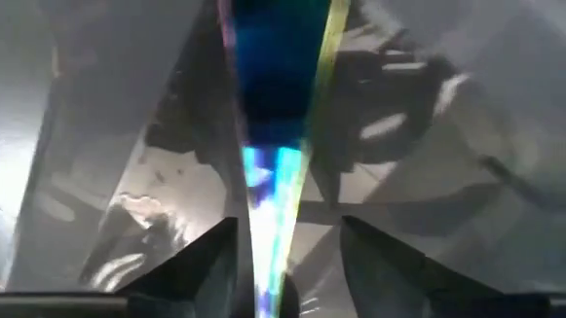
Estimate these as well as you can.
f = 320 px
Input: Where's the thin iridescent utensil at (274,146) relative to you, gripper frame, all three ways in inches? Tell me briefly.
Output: Head 0.2 inches to the left, 1.2 inches up and 0.1 inches forward.
